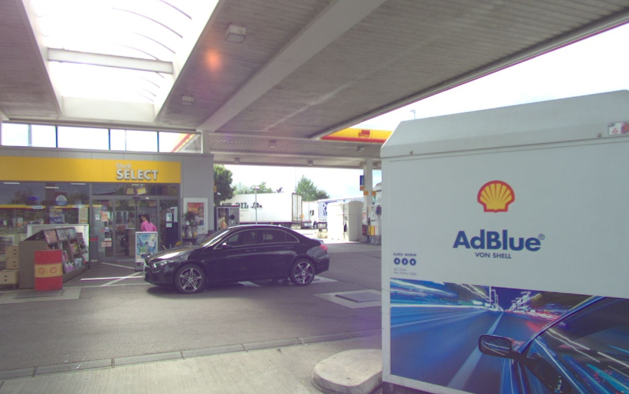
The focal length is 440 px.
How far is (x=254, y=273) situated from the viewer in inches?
388

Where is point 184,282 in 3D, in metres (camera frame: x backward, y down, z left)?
(-9.14, 1.79, 2.79)

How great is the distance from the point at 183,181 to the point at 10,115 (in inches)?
242

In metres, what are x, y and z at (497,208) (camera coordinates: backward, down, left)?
(-3.31, 0.08, -1.31)

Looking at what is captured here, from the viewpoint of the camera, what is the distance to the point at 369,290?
32.1 ft

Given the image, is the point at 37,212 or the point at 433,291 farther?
the point at 37,212

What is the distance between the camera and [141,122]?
1541cm

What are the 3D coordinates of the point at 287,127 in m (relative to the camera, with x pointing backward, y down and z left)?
(-17.52, -2.68, 1.11)

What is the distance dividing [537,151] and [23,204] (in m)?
23.4

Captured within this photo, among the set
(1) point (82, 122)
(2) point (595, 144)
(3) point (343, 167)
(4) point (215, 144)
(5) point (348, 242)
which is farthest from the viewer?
(3) point (343, 167)

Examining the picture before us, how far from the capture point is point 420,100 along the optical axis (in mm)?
3572

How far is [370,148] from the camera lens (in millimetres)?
23522

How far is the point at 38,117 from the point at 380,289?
41.5ft

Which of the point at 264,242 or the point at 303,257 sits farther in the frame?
the point at 303,257

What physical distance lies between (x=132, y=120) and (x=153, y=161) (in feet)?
5.46

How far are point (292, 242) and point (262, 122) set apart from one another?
23.0ft

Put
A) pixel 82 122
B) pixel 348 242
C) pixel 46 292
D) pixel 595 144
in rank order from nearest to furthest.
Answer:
pixel 595 144 → pixel 46 292 → pixel 82 122 → pixel 348 242

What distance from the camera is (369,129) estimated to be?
68.8 ft

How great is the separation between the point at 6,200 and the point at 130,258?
12.5 m

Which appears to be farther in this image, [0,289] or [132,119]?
[132,119]

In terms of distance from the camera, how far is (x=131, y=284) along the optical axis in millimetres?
10491

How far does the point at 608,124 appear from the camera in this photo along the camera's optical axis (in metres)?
2.98

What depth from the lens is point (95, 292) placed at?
933 cm
